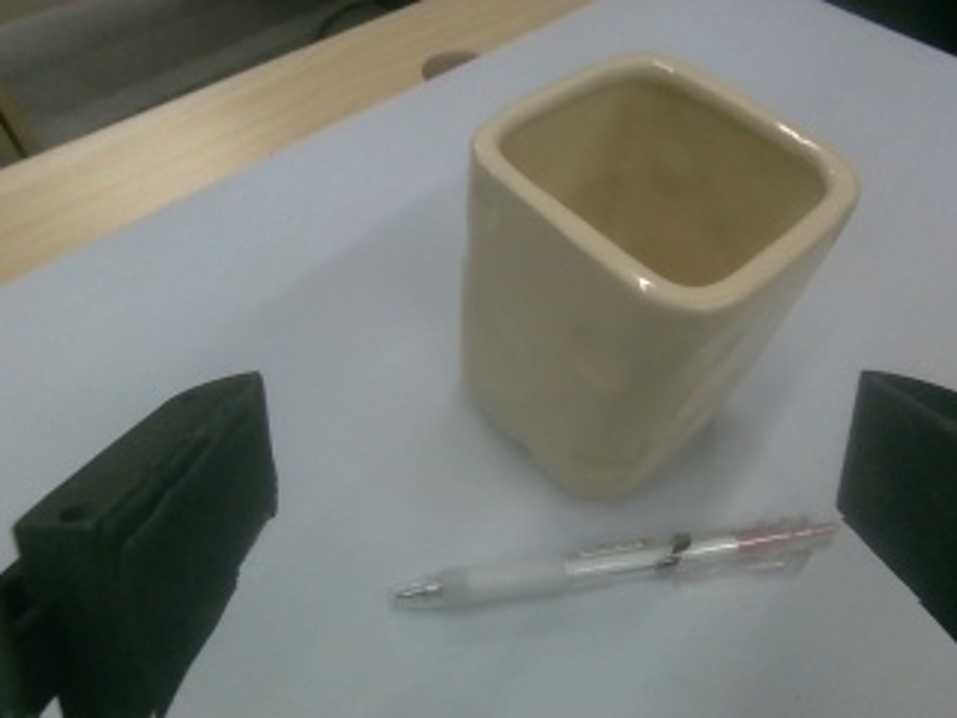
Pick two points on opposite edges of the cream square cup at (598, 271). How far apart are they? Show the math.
True span ≈ 12.4 cm
Endpoints: (497, 424), (722, 86)
Span in the image = √((722 - 497)² + (424 - 86)²) = 406 px
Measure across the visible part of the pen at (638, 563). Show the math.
True span ≈ 14.8 cm
Endpoints: (393, 596), (829, 539)
Span in the image = √((829 - 393)² + (596 - 539)²) = 440 px
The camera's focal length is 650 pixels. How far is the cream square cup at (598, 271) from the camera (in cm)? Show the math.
Depth = focal length × true span / span in the image = 650 × 12.4 / 406 = 19.9 cm
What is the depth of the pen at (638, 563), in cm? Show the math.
Depth = focal length × true span / span in the image = 650 × 14.8 / 440 = 21.9 cm
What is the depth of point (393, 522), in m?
0.213
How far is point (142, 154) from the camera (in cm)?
34.1
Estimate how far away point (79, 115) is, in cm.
135.3
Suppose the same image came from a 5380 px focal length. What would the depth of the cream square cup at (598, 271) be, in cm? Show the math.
Depth = focal length × true span / span in the image = 5380 × 12.4 / 406 = 164.3 cm
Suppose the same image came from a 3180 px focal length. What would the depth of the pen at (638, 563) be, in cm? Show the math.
Depth = focal length × true span / span in the image = 3180 × 14.8 / 440 = 107.0 cm
